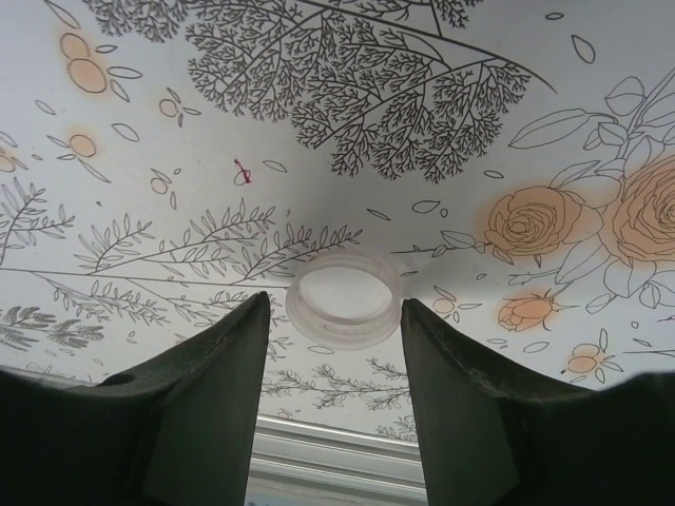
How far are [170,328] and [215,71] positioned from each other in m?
0.117

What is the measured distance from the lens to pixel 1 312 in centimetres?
19.3

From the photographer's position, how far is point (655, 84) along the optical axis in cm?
10.4

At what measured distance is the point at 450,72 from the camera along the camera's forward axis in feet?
0.355

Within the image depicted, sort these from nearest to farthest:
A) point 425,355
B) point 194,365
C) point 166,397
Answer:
1. point 166,397
2. point 194,365
3. point 425,355

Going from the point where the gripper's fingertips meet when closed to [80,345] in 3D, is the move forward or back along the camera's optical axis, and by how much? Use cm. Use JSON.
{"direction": "forward", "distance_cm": 5.2}

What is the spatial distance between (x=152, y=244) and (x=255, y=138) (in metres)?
0.063

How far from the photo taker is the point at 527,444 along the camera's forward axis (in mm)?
55

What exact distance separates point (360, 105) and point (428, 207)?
3.9 cm

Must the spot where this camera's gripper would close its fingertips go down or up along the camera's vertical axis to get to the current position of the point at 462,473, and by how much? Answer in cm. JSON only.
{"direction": "down", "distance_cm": 2.2}

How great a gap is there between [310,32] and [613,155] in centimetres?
9.0

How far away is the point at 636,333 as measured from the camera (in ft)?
0.501

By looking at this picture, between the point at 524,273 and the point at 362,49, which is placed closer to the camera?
the point at 362,49

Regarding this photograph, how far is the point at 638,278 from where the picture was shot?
0.139 meters

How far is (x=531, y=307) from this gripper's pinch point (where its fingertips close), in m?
0.072

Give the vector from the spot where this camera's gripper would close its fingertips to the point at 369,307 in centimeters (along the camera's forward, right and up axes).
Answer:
(1.2, 1.3, -0.3)

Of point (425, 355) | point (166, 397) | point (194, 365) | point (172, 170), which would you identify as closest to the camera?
point (166, 397)

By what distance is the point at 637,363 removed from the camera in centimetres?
16.2

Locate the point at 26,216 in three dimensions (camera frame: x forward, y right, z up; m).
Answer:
(0.156, -0.119, 0.013)

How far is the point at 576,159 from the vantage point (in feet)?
0.386

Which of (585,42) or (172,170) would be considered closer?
(585,42)

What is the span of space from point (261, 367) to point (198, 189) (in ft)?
0.205

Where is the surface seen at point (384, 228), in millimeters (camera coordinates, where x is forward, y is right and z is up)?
(140, 15, 8)

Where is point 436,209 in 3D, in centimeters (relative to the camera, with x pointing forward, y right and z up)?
(13.3, 3.1, 1.3)

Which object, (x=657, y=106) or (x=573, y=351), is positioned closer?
(x=657, y=106)

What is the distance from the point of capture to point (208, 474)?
0.263ft
